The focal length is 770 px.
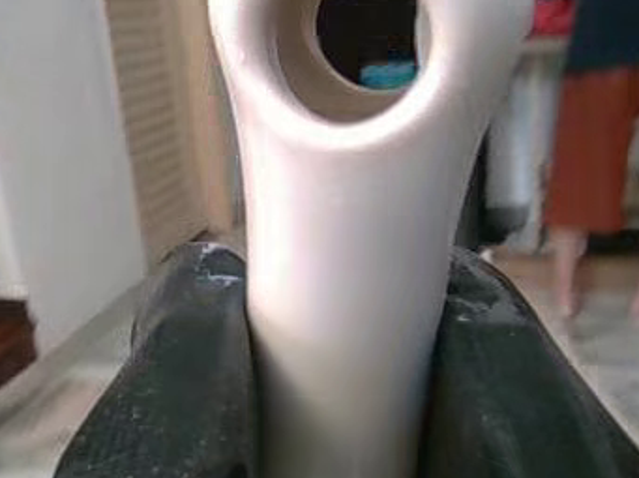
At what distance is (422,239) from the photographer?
0.072m

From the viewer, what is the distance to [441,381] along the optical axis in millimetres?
78

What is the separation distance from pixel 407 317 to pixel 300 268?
0.012 metres

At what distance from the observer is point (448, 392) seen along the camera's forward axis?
7.6 cm

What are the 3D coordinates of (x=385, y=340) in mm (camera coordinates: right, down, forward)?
(6, 10, 74)

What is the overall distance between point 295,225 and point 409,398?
0.077ft

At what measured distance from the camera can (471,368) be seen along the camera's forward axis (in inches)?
2.90

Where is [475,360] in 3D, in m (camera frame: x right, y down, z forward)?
(0.015, 0.012, 0.075)

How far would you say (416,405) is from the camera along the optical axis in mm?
82

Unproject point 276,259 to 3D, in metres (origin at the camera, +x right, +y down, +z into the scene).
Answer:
(-0.004, 0.002, 0.073)

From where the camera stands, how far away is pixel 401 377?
0.078 metres

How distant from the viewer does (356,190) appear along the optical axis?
6.7 cm

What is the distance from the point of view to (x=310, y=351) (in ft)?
0.241

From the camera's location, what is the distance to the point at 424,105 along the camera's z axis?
6.4 centimetres

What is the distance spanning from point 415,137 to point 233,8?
1.9 cm
